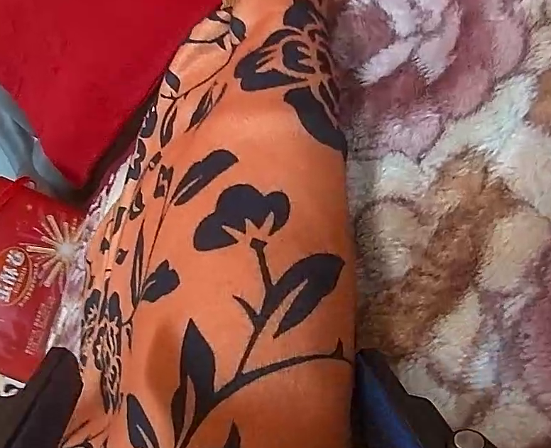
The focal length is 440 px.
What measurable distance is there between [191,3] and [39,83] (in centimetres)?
37.1

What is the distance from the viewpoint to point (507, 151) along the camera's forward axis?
0.120 metres

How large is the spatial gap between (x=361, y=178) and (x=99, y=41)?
46.7 cm

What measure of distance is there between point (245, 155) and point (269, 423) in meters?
0.080

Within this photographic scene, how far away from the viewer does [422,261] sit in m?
0.133

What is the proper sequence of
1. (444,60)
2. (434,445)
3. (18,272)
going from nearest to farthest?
(434,445)
(444,60)
(18,272)

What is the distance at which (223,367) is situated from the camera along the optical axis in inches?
4.30

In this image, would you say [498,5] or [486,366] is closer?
[486,366]

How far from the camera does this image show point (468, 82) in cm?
13.9

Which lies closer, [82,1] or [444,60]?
[444,60]

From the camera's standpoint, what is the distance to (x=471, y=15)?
145 mm

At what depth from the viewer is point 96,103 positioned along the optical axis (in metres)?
0.566

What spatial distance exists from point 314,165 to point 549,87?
8.1 centimetres

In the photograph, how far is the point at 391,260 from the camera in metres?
0.142

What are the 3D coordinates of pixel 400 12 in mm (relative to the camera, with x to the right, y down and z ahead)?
(60, -95, 178)

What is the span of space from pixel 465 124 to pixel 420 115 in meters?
0.021

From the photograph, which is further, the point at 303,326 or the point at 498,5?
the point at 498,5

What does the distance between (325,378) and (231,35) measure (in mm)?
148

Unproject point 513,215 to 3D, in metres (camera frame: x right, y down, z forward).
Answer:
(0.069, -0.003, 0.112)

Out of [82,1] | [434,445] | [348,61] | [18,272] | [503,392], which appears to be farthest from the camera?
[18,272]

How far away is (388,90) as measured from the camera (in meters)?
0.169

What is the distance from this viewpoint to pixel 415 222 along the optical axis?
14.0 centimetres

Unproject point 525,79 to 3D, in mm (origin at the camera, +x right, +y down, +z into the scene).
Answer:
(83, -46, 120)
